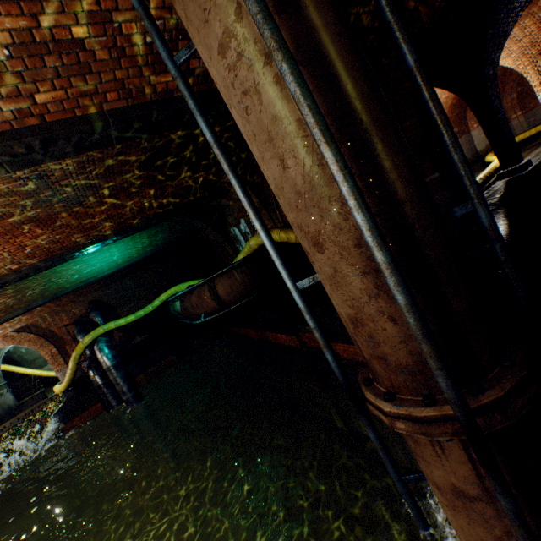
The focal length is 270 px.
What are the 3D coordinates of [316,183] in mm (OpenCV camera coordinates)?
(297, -564, 1743)

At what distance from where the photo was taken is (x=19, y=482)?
11.8m

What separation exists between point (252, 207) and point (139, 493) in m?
15.6

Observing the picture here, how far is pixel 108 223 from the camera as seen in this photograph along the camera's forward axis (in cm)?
723

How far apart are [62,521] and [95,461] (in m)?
2.38

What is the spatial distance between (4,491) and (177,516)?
7.78 metres

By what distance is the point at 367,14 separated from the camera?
14.0 feet

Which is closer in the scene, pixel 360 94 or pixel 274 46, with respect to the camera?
pixel 274 46

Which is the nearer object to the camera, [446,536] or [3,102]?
[3,102]

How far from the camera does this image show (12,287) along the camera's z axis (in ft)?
28.7

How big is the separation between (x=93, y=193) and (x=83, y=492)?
48.1ft

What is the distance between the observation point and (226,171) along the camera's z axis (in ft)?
7.63

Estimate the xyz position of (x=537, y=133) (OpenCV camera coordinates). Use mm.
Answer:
(17331, -8871, 17578)

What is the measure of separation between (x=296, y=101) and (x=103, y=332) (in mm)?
14420

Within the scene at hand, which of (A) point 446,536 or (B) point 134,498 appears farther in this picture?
(B) point 134,498

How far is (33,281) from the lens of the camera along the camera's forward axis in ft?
30.4

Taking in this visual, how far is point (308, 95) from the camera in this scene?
1.36 meters

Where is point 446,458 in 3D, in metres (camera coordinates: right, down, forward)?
(1.29, 1.38, 1.98)

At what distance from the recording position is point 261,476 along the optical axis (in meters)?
9.79

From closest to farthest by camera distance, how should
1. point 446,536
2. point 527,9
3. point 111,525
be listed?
point 446,536
point 527,9
point 111,525

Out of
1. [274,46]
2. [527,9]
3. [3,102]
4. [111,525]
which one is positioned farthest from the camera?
[111,525]

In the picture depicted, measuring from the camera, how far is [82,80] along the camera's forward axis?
2945 mm

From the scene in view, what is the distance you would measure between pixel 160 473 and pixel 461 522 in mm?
14588
